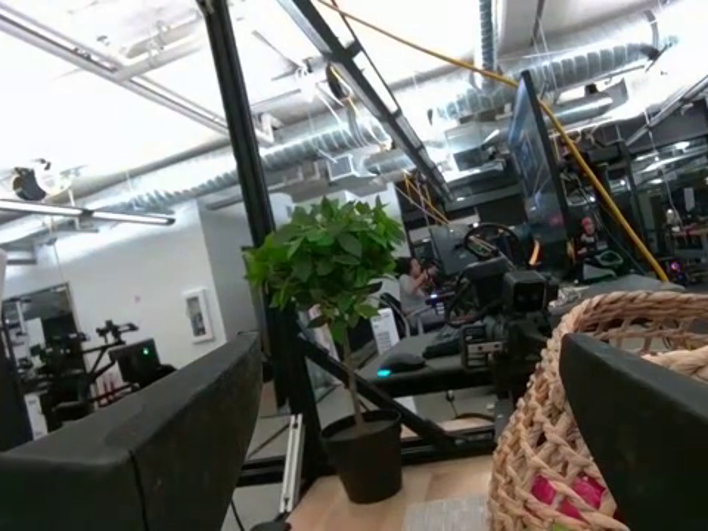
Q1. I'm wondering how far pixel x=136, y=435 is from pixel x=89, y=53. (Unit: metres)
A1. 3.978 metres

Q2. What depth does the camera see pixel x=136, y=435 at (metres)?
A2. 0.062 metres

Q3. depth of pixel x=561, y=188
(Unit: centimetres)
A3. 103.8 centimetres

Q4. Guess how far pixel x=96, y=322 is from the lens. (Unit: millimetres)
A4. 5273 millimetres

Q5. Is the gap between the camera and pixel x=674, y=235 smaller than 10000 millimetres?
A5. yes

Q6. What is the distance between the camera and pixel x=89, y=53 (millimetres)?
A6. 3312 millimetres

